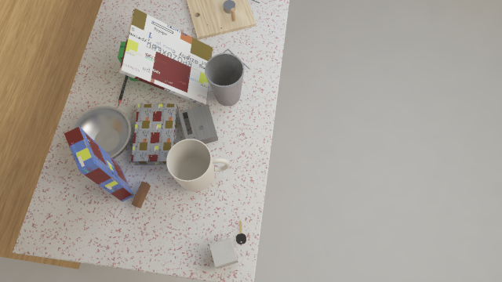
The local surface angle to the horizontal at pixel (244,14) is 0°.
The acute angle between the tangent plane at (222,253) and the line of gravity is 90°.
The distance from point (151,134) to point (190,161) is 10.7 cm.
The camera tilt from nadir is 22°.
